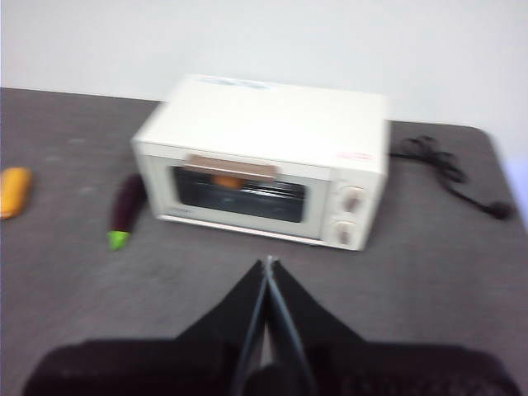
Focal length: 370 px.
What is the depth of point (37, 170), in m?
0.777
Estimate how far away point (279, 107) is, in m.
0.608
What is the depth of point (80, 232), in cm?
66.9
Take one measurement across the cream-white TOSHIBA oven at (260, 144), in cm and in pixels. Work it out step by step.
True span ≈ 26.3 cm
Edge pixels: (250, 233), (268, 84)
Span in the image = √((268 − 250)² + (233 − 84)²) = 150 px
